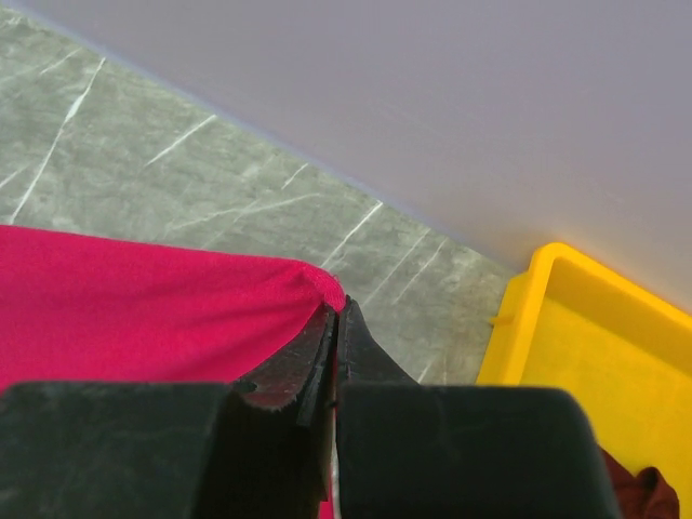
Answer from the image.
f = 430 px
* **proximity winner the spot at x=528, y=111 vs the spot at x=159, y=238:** The spot at x=528, y=111
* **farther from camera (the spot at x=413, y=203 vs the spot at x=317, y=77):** The spot at x=413, y=203
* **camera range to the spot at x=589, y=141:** 22.9 cm
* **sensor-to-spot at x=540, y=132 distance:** 23.7 cm
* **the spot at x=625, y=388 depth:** 36.7 cm
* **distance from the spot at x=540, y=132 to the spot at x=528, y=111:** 1.6 cm
